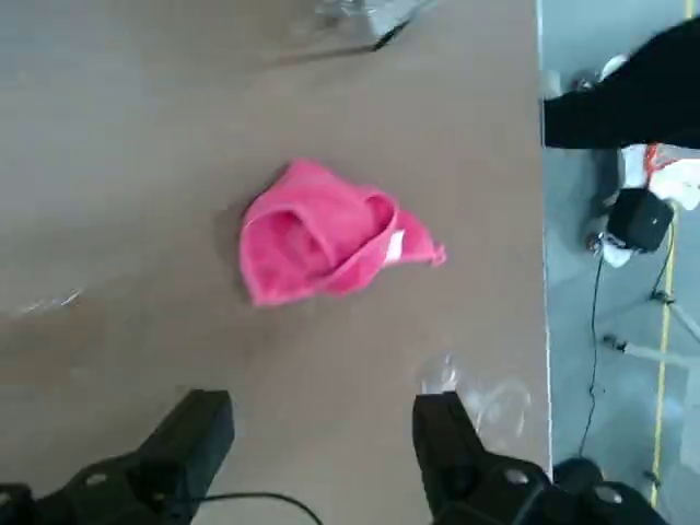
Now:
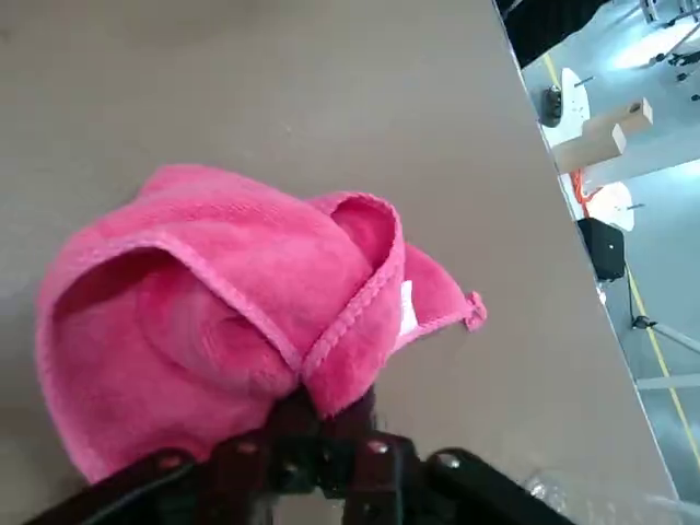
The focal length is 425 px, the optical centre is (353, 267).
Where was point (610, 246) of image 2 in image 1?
[654, 221]
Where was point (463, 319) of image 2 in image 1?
[430, 259]
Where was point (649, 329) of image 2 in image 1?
[665, 306]
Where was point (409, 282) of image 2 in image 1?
[401, 234]
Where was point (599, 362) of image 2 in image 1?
[522, 308]
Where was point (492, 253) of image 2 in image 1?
[464, 225]
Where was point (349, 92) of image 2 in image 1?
[400, 118]
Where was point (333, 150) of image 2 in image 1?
[380, 153]
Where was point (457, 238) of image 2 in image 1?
[442, 213]
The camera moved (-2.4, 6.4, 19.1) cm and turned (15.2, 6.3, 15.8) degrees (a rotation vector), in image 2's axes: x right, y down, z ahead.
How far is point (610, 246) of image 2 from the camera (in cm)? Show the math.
Match in image 1: (654, 221)
Lens distortion: small
With the camera's turn undone = (654, 221) rotated by (-15.2, -6.3, -15.8) degrees = (578, 264)
Shift in x = 578 − 610 = -32 px
Pixels from centre = 578 − 353 = 225 px
Depth = (focal length × move right − pixels from centre × move ahead) / shift = (425 × (-2.4) − 225 × 19.1) / (-32) = (-1020 − 4297.5) / (-32) = -5317.5 / (-32) = 166.2 cm
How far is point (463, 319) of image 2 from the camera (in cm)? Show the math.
Match in image 1: (430, 259)
Lens distortion: small
With the camera's turn undone = (430, 259) rotated by (-15.2, -6.3, -15.8) degrees = (395, 357)
Shift in x = 395 − 463 = -68 px
Pixels from centre = 395 − 353 = 42 px
Depth = (focal length × move right − pixels from centre × move ahead) / shift = (425 × (-2.4) − 42 × 19.1) / (-68) = (-1020 − 802.2) / (-68) = -1822.2 / (-68) = 26.8 cm
